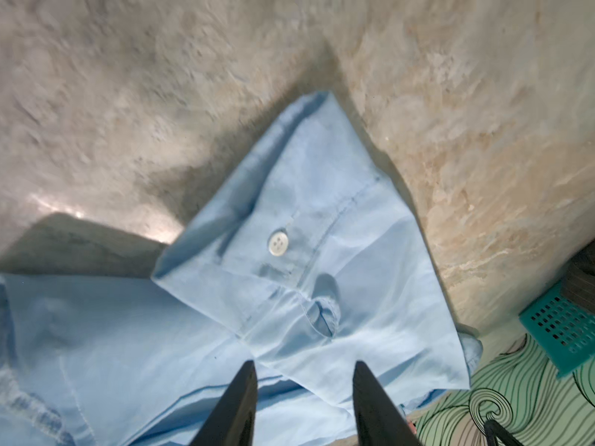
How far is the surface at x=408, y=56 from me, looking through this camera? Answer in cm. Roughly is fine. 11 centimeters.
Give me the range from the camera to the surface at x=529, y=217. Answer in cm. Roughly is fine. 26 centimeters.
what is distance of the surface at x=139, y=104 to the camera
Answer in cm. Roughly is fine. 9 centimeters.
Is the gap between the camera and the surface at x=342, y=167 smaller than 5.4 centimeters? No.
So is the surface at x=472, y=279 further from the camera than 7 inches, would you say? Yes.
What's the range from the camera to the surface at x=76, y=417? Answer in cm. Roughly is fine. 12 centimeters.
